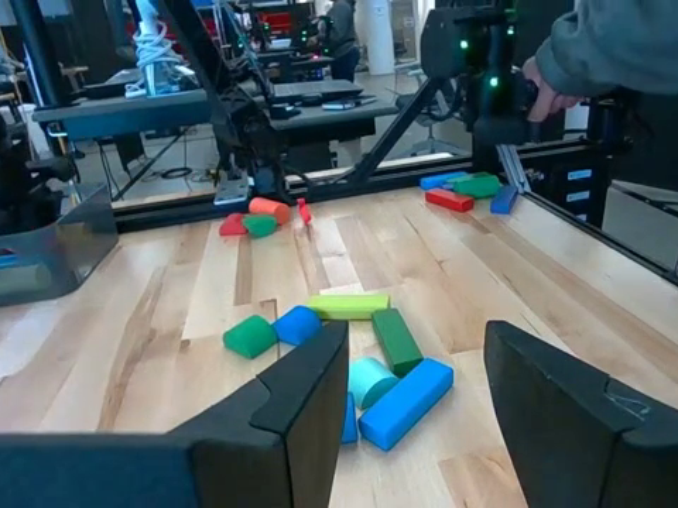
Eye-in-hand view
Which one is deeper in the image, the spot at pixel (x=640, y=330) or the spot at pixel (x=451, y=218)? the spot at pixel (x=451, y=218)
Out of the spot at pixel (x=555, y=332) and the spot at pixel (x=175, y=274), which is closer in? the spot at pixel (x=555, y=332)
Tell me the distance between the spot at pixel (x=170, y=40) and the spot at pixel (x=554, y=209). approximately 896 millimetres
